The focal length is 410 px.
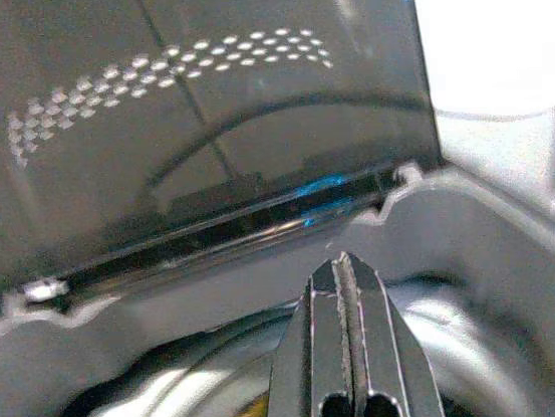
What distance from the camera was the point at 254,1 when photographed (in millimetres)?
306

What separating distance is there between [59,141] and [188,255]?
0.460ft

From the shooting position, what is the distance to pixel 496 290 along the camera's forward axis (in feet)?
1.183

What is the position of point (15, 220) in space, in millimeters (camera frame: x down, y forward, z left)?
(10, 348, 222)

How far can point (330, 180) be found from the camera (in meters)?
0.374

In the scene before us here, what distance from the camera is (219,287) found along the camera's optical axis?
366mm

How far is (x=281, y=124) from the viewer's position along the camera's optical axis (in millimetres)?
349

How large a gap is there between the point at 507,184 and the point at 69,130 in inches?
13.75

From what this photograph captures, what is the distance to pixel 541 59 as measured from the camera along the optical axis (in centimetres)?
47.6

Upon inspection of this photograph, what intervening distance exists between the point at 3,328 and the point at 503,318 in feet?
1.425

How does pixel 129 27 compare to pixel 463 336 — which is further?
pixel 463 336

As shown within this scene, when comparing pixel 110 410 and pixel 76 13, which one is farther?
pixel 110 410

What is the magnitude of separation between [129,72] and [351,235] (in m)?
0.223

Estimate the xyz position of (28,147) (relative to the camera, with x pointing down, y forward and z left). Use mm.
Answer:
(-48, 327, 198)

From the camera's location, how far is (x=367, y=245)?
36.2 centimetres

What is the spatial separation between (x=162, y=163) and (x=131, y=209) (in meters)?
0.050

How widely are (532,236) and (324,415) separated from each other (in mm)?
304

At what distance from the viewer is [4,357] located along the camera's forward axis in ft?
1.090

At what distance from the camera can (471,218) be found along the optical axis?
34.2 cm

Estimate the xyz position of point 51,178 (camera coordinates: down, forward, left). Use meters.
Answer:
(-0.025, 0.337, 0.185)

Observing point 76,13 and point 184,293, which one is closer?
point 76,13
